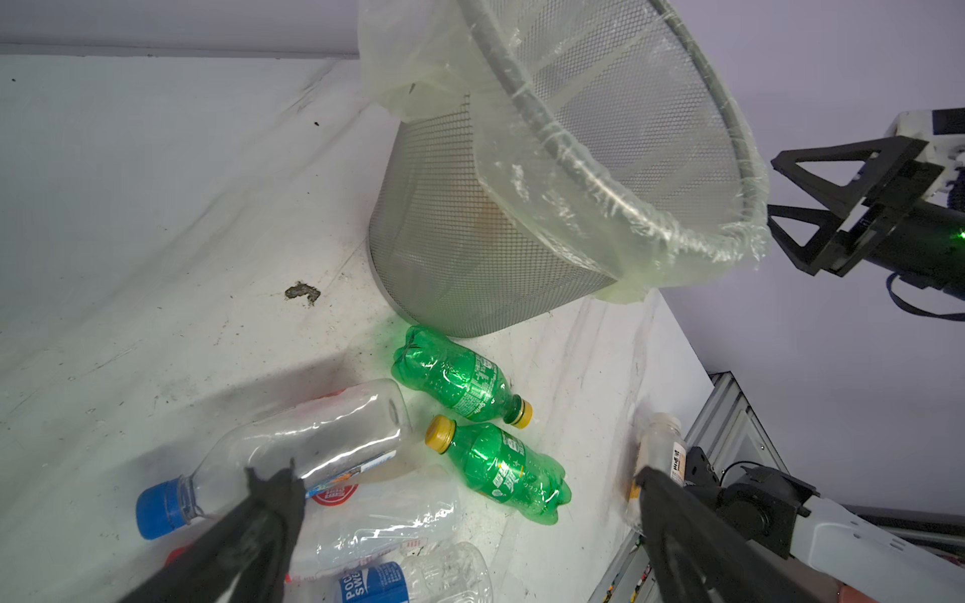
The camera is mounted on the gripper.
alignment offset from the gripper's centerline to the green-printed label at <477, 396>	0.003 m to the right, 0.148 m down
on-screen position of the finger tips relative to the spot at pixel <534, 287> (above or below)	below
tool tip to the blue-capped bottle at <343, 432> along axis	0.131 m
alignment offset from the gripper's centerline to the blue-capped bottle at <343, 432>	0.104 m to the left, 0.122 m down
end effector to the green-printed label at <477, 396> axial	0.197 m
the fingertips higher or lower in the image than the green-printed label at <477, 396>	lower
